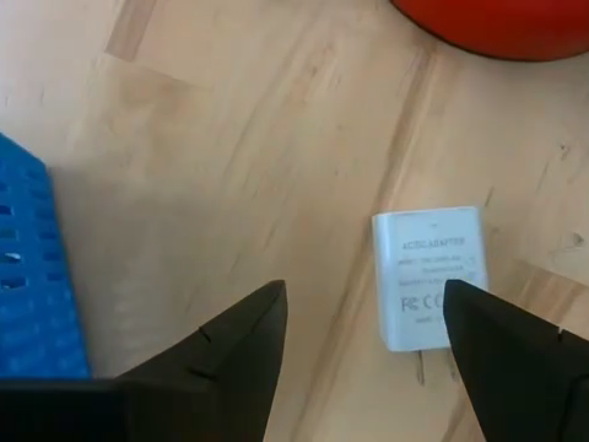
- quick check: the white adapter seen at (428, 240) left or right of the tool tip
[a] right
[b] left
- a
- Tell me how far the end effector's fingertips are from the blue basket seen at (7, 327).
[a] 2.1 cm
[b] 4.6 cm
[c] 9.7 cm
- c
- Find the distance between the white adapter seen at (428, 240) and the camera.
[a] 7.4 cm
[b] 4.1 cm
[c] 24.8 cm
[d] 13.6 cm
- d
